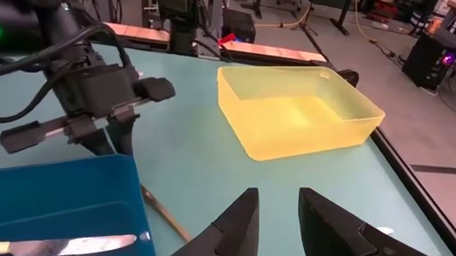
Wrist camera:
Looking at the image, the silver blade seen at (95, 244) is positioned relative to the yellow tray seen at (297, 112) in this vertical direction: down.
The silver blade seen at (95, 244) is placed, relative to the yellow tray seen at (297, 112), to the left in this shot.
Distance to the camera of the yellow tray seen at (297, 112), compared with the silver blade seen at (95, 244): farther.
